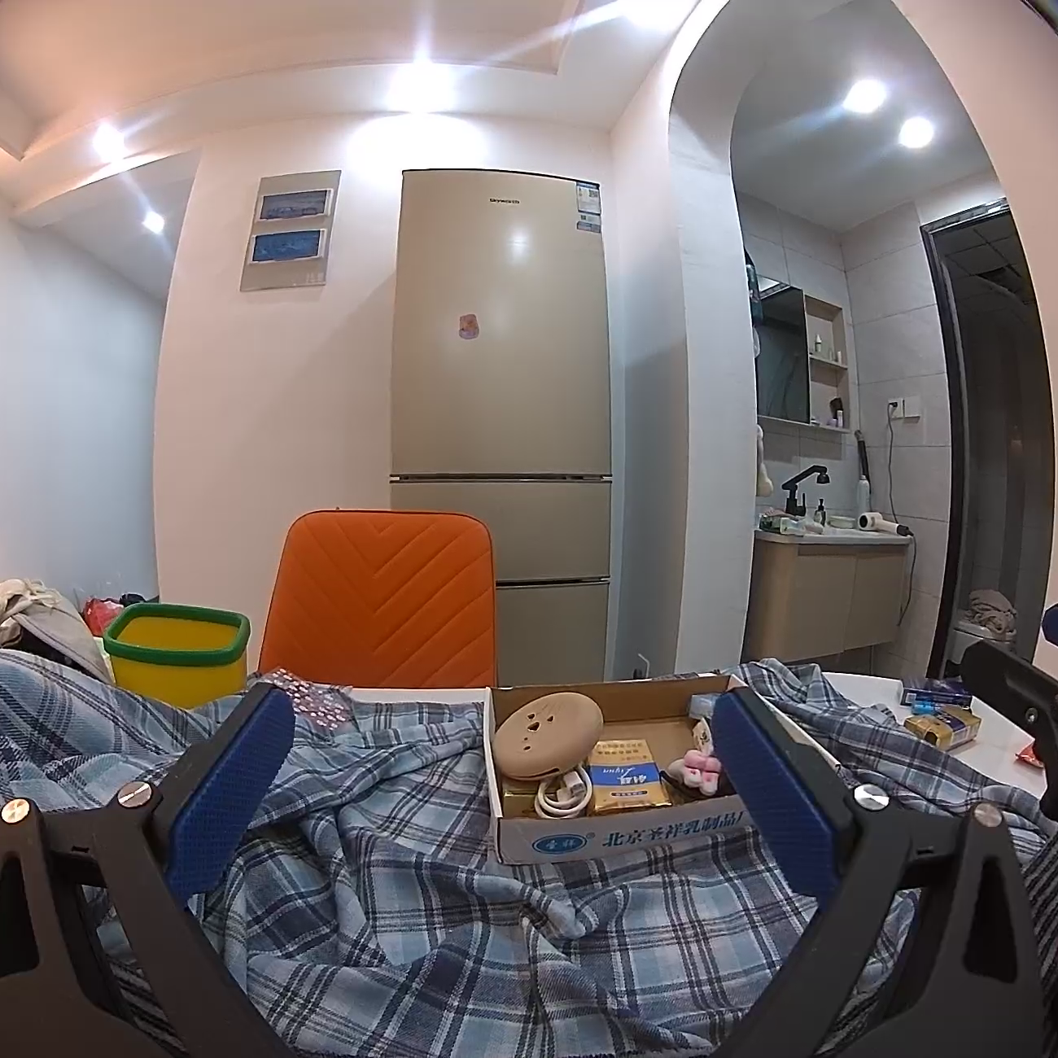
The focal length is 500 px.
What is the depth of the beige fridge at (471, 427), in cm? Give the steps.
Physical size ≈ 50.2 cm
Opposite edges: (392, 427), (609, 427)
Size in pixels = 609 − 392 = 217 px
Depth = focal length × physical size / size in pixels = 500 × 50.2 / 217 = 115.7 cm
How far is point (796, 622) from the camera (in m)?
1.359
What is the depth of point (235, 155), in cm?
131.7
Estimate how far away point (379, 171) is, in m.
1.421
